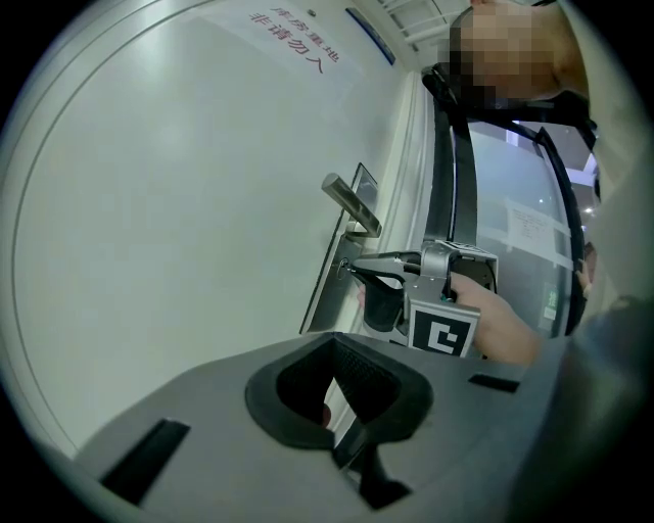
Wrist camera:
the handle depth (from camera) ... 187mm
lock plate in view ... Yes
